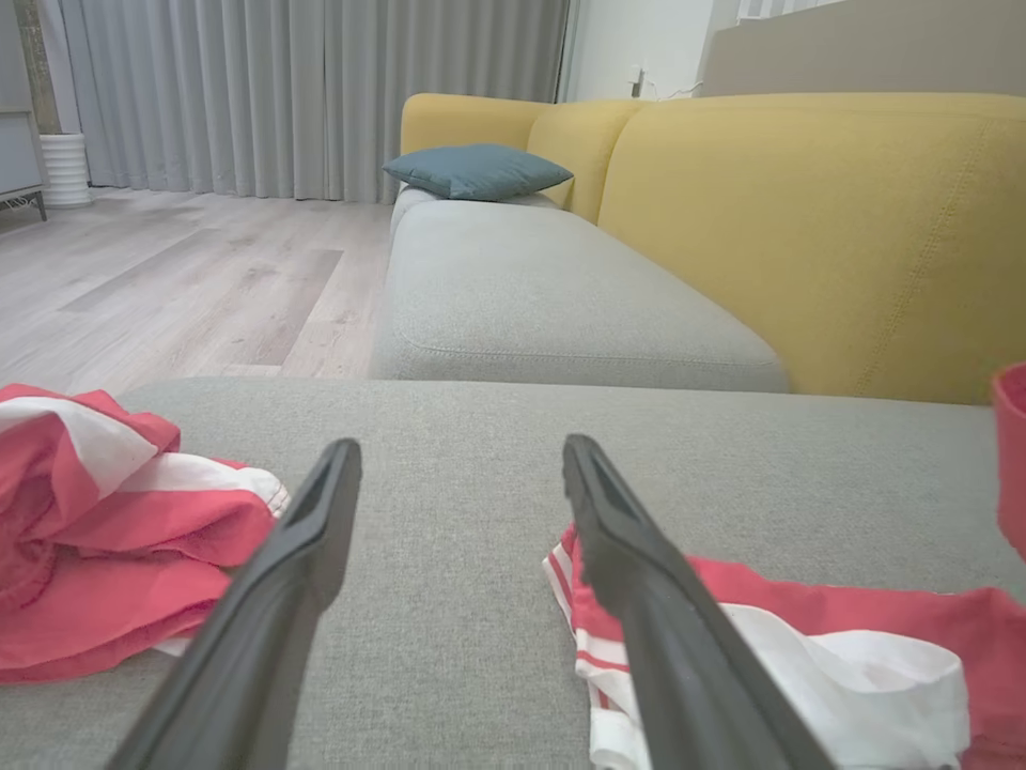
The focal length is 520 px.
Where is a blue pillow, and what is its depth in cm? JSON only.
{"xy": [475, 172], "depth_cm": 162.3}
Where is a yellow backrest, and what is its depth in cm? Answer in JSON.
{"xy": [902, 226], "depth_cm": 59.2}
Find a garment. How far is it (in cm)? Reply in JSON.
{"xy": [37, 538], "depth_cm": 22.2}
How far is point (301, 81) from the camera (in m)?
3.237
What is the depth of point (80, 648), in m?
0.201
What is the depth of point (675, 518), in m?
0.313
